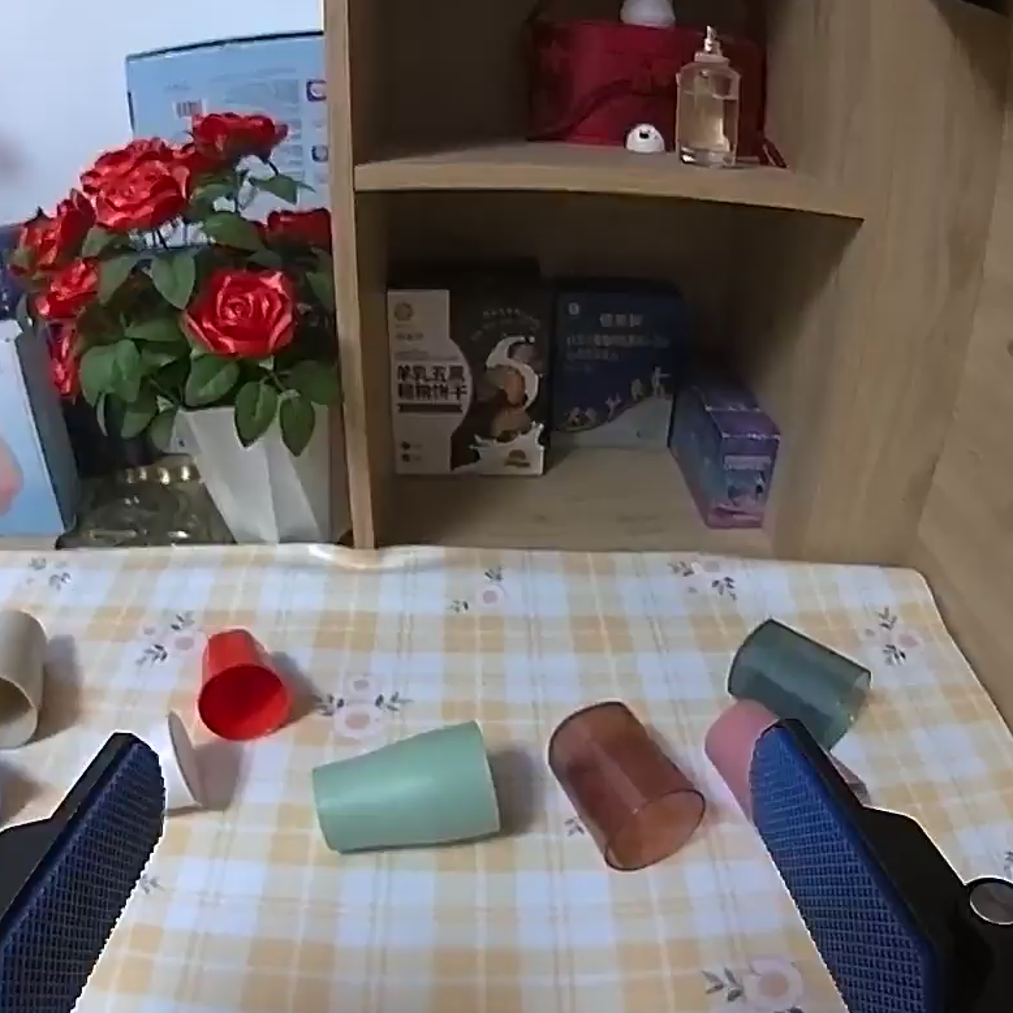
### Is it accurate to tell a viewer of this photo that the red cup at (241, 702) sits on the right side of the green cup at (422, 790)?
no

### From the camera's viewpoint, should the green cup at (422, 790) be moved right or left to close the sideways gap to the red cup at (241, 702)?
left

